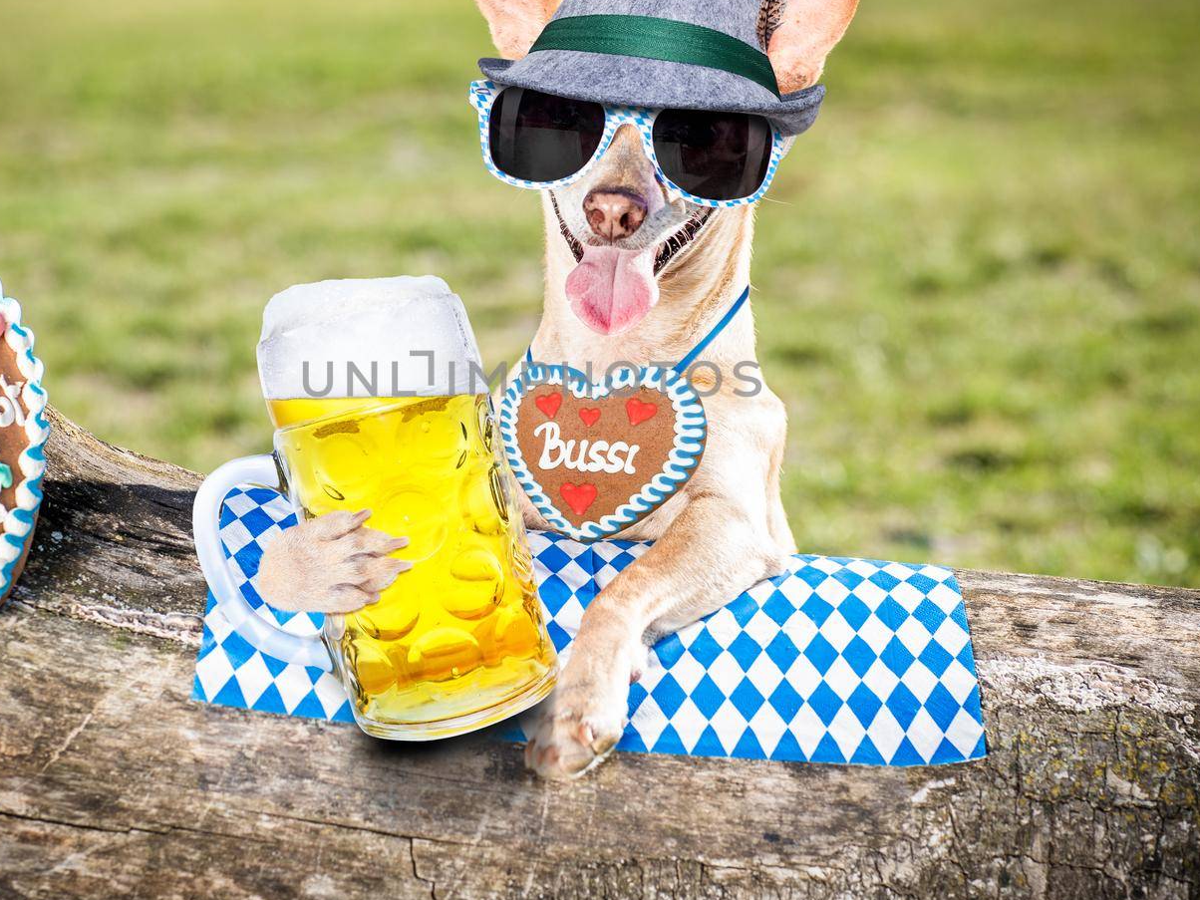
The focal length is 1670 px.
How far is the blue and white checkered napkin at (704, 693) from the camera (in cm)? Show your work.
Endpoints: (205, 593), (979, 688)
True size ≈ 36.5 cm
Size in the image = √((979 - 205)² + (688 - 593)²) = 780 px
Depth = focal length · true size / size in the image = 1670 · 36.5 / 780 = 78.1 cm
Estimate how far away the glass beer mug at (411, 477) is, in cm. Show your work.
Endpoints: (382, 278), (382, 739)
True size ≈ 19.2 cm
Size in the image = 739 - 278 = 461 px
Depth = focal length · true size / size in the image = 1670 · 19.2 / 461 = 69.6 cm
